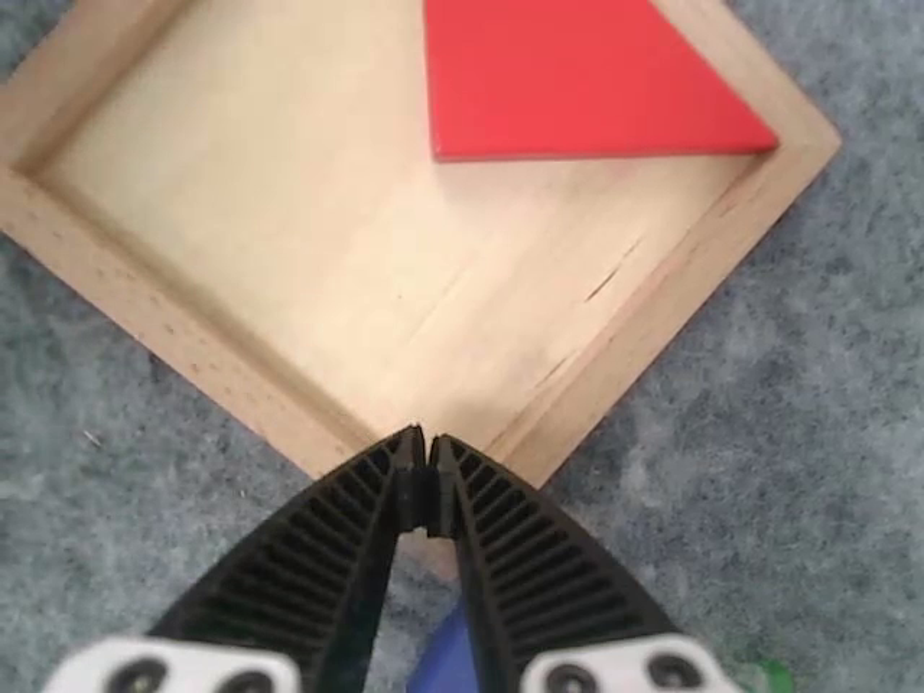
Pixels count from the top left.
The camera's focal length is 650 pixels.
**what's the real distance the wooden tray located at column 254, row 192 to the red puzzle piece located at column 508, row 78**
54mm

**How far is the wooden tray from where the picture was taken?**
127mm

